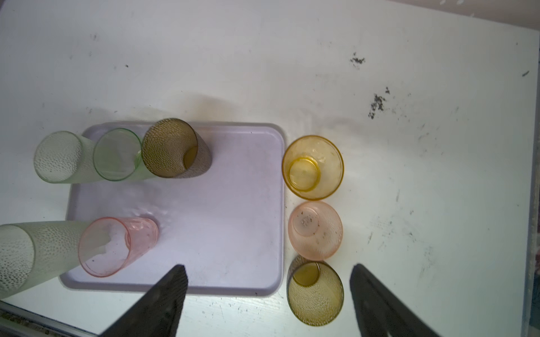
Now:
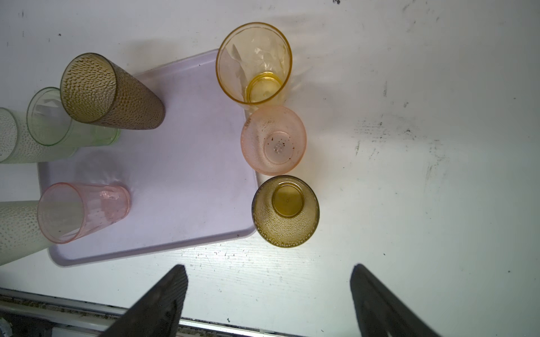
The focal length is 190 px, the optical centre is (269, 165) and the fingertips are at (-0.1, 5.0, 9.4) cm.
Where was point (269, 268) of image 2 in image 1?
[277, 330]
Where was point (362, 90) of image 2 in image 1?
[380, 191]
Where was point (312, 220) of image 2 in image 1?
[332, 302]
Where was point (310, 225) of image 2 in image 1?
[331, 307]
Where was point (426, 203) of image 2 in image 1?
[416, 297]
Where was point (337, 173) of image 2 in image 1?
[350, 255]
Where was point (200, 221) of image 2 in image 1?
[222, 272]
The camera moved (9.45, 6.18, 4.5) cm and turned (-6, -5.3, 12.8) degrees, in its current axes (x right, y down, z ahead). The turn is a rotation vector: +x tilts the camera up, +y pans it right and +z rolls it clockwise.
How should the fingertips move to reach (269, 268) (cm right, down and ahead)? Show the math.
In image 1: (277, 330)
Lens distortion: small
Without the rotation = (277, 330) rotated by (6, 5.3, -12.8) degrees = (325, 293)
Disparity in x = 325 - 269 = 56 px
Pixels from centre = 325 - 269 = 56 px
Depth = (focal length * move right - pixels from centre * move ahead) / disparity = (190 * 9.45 - 56 * 4.5) / 56 = (1795.5 - 252) / 56 = 1543.5 / 56 = 27.6 cm
Right of the camera ≈ 0.0 cm
Down from the camera ≈ 14.0 cm
Offset = (right, down, depth) - fingertips = (0.0, 14.0, 27.6) - (-0.1, 5.0, 9.4) = (0.1, 9.0, 18.2) cm
Would the fingertips close on that exact spot? no
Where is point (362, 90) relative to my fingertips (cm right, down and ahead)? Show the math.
In image 1: (380, 191)
Lens distortion: small, but non-square pixels can throw off triangulation
Depth ≈ 26.9 cm
Right of the camera ≈ 13.3 cm
Down from the camera ≈ -9.9 cm
Offset = (right, down, depth) - fingertips = (13.3, -9.9, 26.9) - (-0.1, 5.0, 9.4) = (13.4, -14.9, 17.5) cm
Would the fingertips close on that exact spot? no
